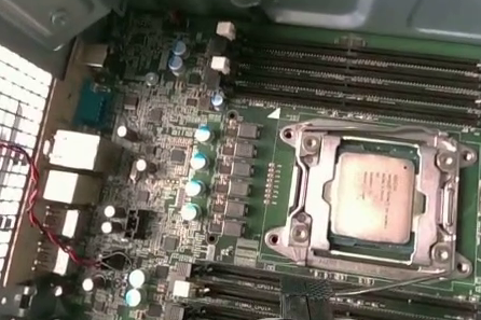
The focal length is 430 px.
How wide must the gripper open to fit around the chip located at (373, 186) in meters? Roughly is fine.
0.04 meters
